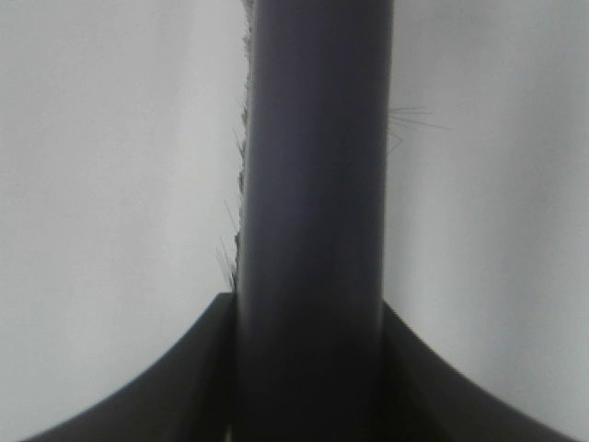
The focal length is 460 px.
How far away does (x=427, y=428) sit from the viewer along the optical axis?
6.4 centimetres

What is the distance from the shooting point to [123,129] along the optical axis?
233mm

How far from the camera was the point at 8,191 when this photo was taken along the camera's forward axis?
0.237 meters

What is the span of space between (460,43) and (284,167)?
0.183 meters

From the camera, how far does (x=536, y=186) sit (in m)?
0.251

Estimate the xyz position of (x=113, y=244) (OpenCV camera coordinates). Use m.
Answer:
(-0.096, 0.021, 0.246)

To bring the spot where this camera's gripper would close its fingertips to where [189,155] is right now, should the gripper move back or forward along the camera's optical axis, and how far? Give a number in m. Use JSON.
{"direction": "forward", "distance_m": 0.117}

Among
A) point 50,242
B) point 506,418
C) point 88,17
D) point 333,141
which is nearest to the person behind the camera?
point 506,418

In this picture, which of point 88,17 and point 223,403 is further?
point 88,17

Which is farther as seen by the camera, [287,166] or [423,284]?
[423,284]

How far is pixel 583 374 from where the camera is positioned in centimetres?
27.9

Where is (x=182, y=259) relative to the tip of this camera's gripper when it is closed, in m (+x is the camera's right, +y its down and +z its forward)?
(-0.061, -0.002, 0.129)

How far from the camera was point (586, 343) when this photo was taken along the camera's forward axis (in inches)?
10.78

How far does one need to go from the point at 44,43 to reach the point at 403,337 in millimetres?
219

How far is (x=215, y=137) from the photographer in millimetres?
236

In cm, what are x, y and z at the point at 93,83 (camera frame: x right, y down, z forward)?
(-9.9, -6.0, 22.8)

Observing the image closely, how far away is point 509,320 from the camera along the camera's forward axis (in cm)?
26.8

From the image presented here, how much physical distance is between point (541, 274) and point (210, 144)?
198mm

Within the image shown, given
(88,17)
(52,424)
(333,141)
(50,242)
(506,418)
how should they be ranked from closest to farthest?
(506,418) < (333,141) < (88,17) < (50,242) < (52,424)

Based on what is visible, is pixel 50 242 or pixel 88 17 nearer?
pixel 88 17

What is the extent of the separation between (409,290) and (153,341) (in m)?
0.146

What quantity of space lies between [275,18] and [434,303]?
209 mm

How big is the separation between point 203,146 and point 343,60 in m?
0.157

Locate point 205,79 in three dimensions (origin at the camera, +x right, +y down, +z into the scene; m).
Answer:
(-0.044, -0.063, 0.230)

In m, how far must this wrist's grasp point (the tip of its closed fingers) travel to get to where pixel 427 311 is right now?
0.165

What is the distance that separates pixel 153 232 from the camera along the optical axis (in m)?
0.245

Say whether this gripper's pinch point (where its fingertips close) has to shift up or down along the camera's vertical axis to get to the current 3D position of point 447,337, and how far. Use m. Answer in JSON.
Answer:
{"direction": "down", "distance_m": 0.045}
